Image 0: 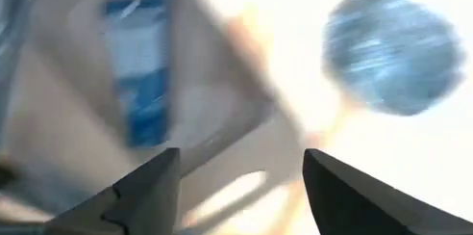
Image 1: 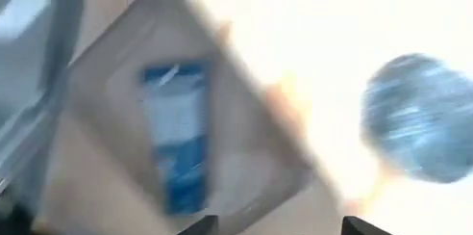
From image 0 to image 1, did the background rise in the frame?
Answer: no
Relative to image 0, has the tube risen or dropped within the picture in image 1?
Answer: dropped
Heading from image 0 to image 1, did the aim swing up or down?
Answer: up
